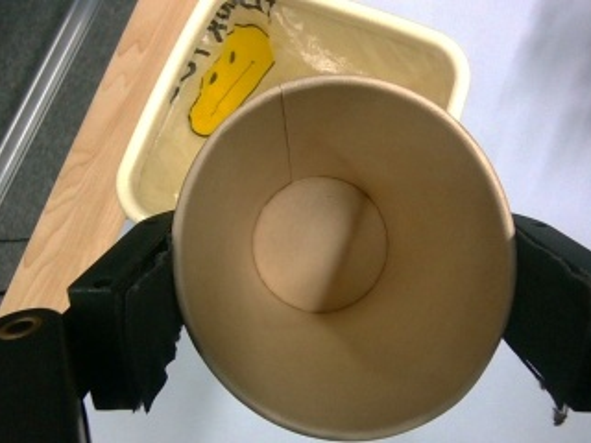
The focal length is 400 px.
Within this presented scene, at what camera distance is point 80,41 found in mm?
1196

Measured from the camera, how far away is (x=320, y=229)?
0.157m

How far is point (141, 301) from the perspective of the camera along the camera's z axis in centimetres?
7.1

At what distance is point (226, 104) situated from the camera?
298 millimetres

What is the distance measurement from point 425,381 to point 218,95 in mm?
246

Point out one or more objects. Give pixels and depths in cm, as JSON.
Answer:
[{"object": "cup", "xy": [344, 277], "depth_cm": 15.6}]

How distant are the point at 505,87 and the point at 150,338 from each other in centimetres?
37.9

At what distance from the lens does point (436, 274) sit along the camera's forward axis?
110 millimetres

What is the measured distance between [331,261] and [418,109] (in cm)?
8.3

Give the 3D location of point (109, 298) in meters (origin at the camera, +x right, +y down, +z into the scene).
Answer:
(-0.030, 0.012, 0.064)

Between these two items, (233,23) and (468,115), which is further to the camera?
(468,115)

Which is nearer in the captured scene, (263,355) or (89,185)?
(263,355)

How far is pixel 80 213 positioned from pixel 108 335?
1.269 feet

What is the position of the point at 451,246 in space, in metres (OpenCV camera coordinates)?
(0.040, 0.006, 0.101)

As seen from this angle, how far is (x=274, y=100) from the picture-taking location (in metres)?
0.086

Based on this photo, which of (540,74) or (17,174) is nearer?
(540,74)

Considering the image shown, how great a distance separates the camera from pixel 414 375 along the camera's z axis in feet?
0.300

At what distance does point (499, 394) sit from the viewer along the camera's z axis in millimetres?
315
